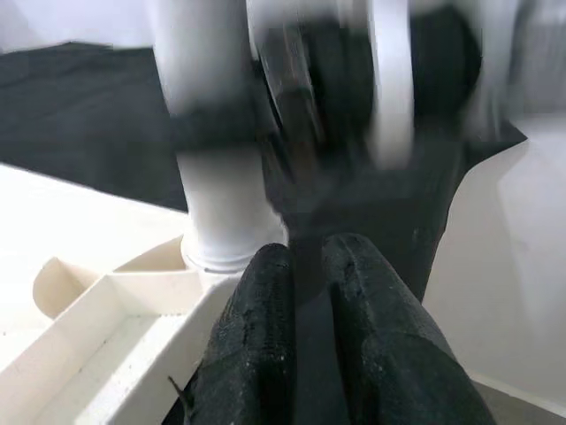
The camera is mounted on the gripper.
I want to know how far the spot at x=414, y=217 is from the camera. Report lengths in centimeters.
32.0 cm
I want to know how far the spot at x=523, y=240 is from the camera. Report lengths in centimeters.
60.6 cm
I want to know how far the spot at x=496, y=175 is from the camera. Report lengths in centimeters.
56.1 cm
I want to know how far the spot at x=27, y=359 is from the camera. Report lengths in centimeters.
17.9 cm
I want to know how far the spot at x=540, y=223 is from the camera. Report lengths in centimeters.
57.8 cm
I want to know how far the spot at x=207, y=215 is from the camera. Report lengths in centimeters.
19.7 cm
